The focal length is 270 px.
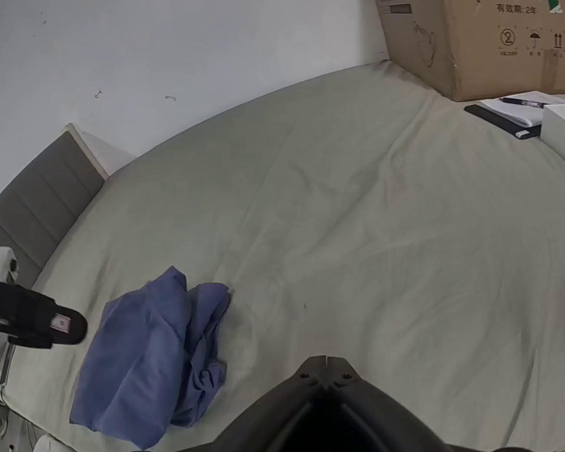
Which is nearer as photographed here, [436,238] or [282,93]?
[436,238]

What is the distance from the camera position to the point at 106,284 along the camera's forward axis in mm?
469

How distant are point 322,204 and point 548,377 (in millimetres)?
327

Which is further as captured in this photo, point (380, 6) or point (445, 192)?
point (380, 6)

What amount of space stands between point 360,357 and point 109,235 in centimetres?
68.4

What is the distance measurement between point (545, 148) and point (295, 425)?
487 mm

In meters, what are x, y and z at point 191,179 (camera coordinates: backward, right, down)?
(-0.644, -0.224, -0.115)

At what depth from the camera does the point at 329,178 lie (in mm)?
411

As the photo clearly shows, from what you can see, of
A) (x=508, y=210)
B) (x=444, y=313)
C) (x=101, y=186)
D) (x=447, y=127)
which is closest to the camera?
(x=444, y=313)

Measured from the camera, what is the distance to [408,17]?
549 millimetres

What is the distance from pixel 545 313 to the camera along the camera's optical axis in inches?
5.96

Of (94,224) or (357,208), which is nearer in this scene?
(357,208)

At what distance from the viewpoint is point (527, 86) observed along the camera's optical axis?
0.401m

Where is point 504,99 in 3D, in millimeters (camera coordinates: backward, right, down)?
(-390, 432, -270)

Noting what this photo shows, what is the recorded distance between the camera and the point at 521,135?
310mm

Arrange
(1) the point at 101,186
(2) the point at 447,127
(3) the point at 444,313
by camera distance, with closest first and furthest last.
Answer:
(3) the point at 444,313
(2) the point at 447,127
(1) the point at 101,186

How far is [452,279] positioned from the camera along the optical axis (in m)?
0.220

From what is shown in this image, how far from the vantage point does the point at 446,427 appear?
136 mm

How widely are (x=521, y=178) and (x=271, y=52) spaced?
3.263 feet

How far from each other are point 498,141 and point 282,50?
898 mm

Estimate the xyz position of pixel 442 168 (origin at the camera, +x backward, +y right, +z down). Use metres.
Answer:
(-0.334, 0.221, -0.085)

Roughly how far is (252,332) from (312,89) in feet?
2.708

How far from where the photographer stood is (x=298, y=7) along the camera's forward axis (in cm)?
82.7
